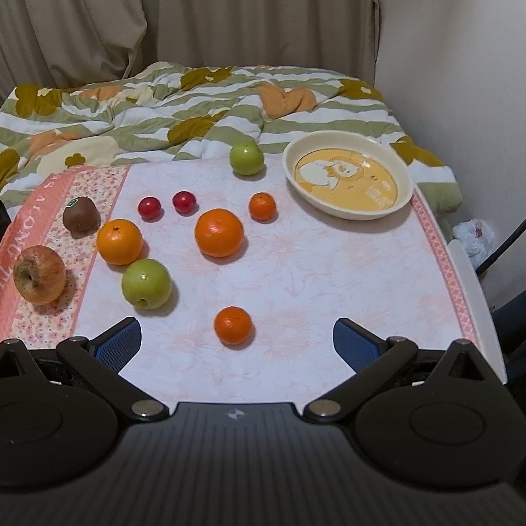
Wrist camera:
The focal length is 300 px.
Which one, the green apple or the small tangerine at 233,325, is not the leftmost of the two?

the small tangerine

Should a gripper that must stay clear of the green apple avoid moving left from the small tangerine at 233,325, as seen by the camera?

yes

